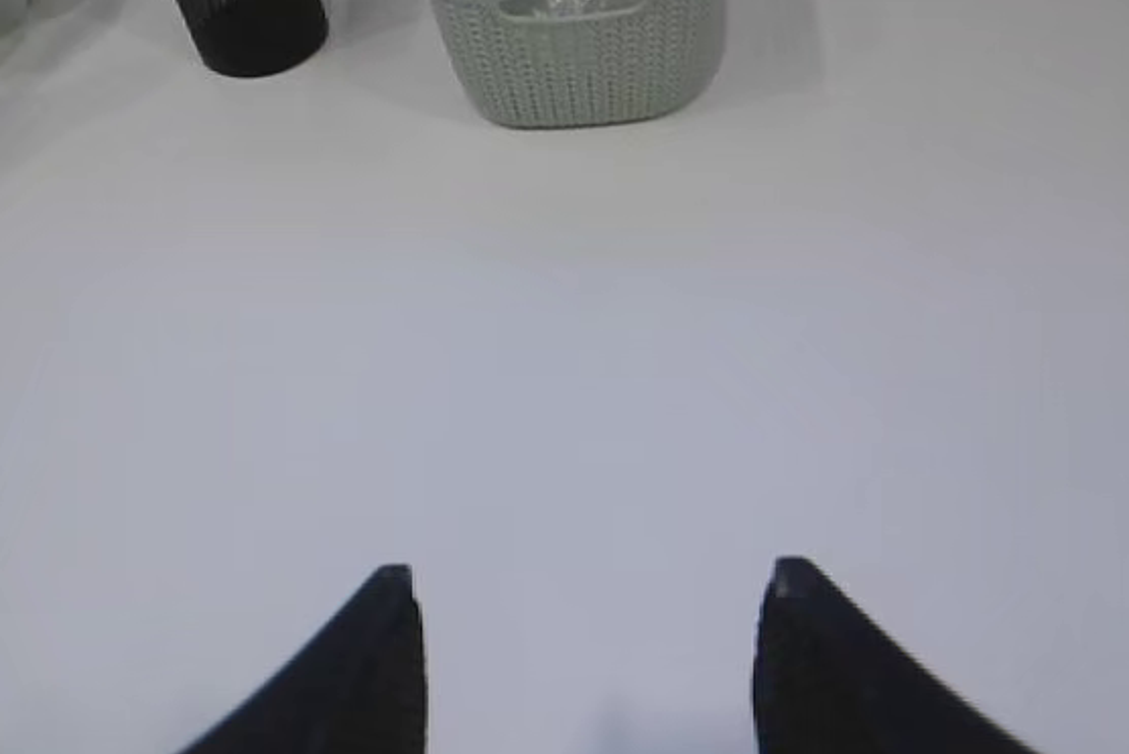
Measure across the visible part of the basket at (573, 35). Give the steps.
Real span ≈ 14.7 cm
Opposite edges: (439, 30), (723, 30)
Span in the image = 723 - 439 = 284 px
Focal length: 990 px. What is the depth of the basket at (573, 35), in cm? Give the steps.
Distance from the camera = focal length * real span / span in the image = 990 * 14.7 / 284 = 51.2 cm
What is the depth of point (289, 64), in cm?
59.3
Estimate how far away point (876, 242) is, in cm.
47.4
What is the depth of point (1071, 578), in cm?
36.8
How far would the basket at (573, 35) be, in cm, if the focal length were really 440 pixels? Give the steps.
Distance from the camera = focal length * real span / span in the image = 440 * 14.7 / 284 = 22.8 cm
